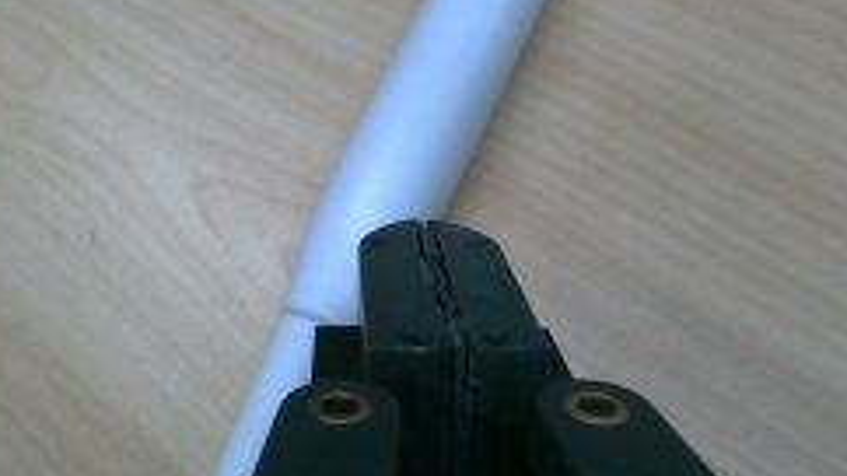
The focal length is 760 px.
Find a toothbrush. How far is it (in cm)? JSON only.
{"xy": [477, 43], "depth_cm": 16.4}
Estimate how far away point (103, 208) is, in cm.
17.3
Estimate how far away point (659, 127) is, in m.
0.170
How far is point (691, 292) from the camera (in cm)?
15.3
